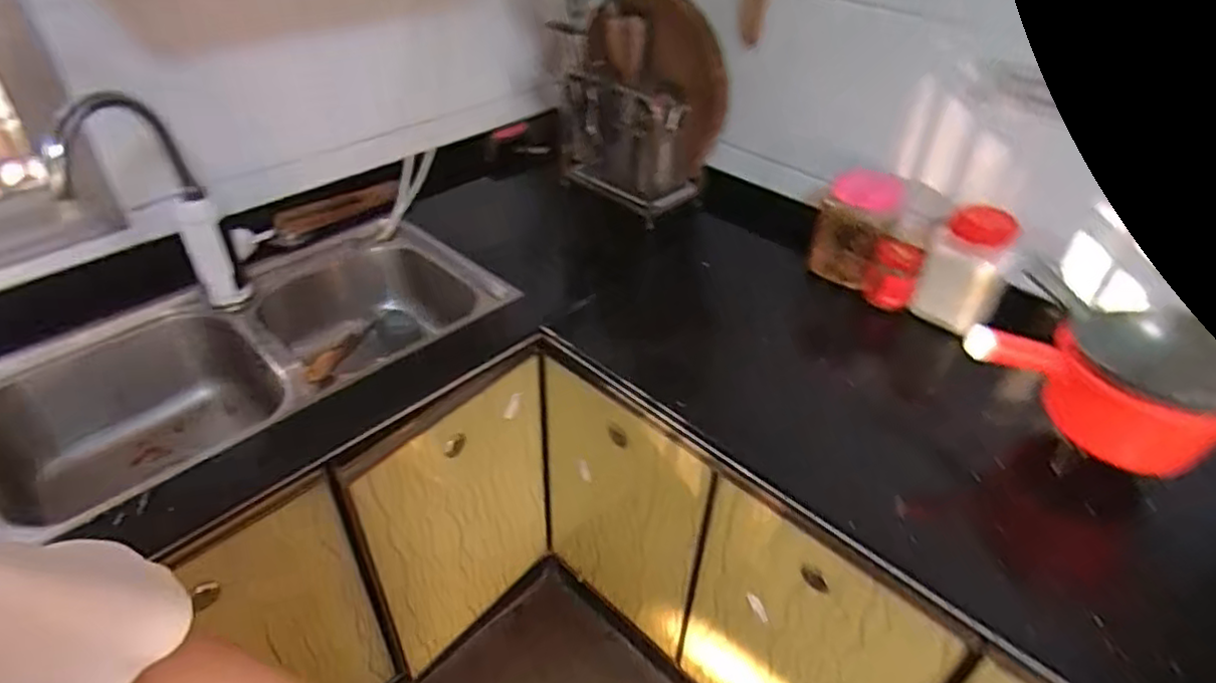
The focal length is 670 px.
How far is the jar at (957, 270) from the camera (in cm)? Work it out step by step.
Opposite edges: (988, 204), (945, 330)
Real size: about 20.8 cm
Apparent size = sqrt((988 - 945)^2 + (330 - 204)^2) = 133 px
Distance from the camera = focal length * real size / apparent size = 670 * 20.8 / 133 = 104.8 cm
